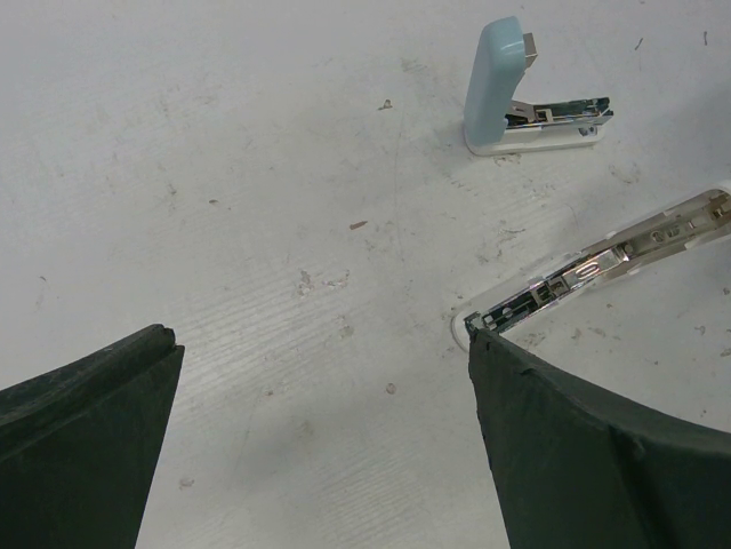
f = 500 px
Operator: The spot at pixel (232, 410) nearer to the lens than the spot at pixel (633, 175)?
Robot: yep
Operator: Is the spot at pixel (717, 217) farther from the camera than the spot at pixel (408, 329)?
Robot: nope
Operator: Work out which of the spot at pixel (77, 78) and the spot at pixel (546, 480) is closer to the camera.
Robot: the spot at pixel (546, 480)
Operator: Based on this photo, what's the distance between the spot at pixel (717, 217) and the spot at pixel (408, 329) in mm? A rough figure will do. Write numbers in words.
Robot: one hundred seventy-seven millimetres
Operator: Does the spot at pixel (195, 39) sit beyond the 240 millimetres mark from the camera?
Robot: yep
Operator: What's the spatial distance between the spot at pixel (633, 175) and the spot at pixel (195, 39) in mm? A rough figure will do. Write numbers in words.
Robot: three hundred thirty-six millimetres
Operator: What distance separates the spot at pixel (77, 78) from the spot at pixel (546, 480) in mm? A rough figure will do. Write numbers in words.
Robot: three hundred sixty-nine millimetres
